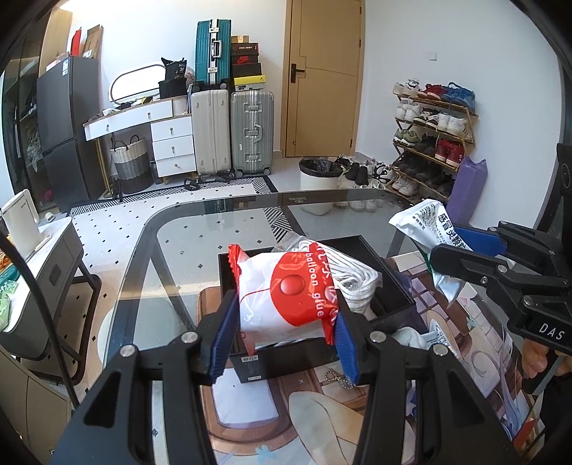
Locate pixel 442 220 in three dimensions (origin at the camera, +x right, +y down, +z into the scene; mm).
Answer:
(111, -12, 126)

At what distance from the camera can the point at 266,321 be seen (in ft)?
0.328

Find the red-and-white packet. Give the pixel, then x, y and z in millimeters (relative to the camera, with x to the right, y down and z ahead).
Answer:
[286, 289], at (1, 26, 106)

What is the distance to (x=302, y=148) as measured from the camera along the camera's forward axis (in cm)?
234.4

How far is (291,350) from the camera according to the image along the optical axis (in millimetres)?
153

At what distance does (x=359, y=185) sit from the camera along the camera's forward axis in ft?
6.036

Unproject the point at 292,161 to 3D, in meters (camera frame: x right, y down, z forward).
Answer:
(0.080, -0.804, 2.228)

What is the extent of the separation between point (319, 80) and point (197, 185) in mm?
1676

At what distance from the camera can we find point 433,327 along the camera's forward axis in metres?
0.215

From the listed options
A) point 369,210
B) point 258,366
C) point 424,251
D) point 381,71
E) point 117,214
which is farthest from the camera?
point 381,71

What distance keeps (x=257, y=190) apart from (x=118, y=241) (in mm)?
1042

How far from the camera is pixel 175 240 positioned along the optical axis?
0.373 m

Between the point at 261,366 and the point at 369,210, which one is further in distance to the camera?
the point at 369,210

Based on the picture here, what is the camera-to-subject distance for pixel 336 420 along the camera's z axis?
0.150 metres

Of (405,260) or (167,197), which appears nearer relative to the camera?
(405,260)

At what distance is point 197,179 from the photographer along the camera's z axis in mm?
1708

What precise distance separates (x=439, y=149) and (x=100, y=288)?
2.146 m

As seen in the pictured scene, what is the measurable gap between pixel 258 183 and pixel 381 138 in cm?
144.7
